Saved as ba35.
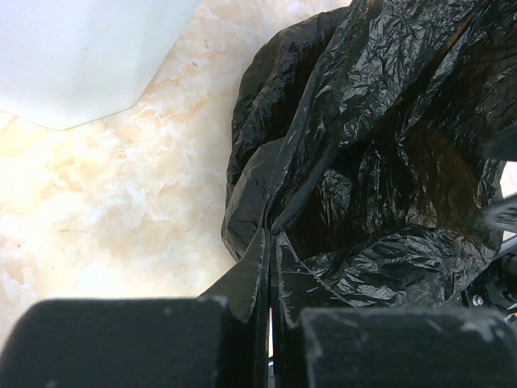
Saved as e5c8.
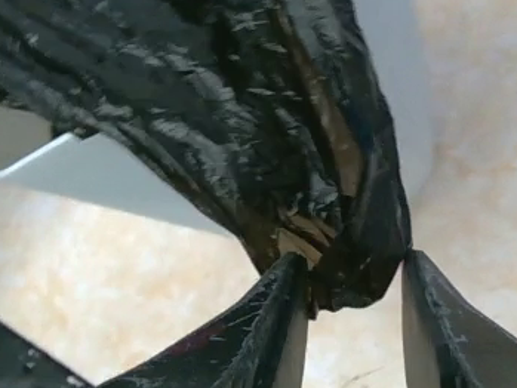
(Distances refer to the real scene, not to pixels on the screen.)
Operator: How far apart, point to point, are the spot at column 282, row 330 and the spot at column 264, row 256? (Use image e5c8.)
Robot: Around 4.3 cm.
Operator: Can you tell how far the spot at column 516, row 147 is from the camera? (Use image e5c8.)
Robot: Around 40.7 cm.
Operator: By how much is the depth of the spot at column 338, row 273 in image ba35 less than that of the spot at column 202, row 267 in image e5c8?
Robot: 28.7 cm.
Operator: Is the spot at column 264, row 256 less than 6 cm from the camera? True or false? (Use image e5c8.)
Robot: False.
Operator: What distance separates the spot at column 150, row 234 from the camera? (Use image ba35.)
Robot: Around 30.4 cm.
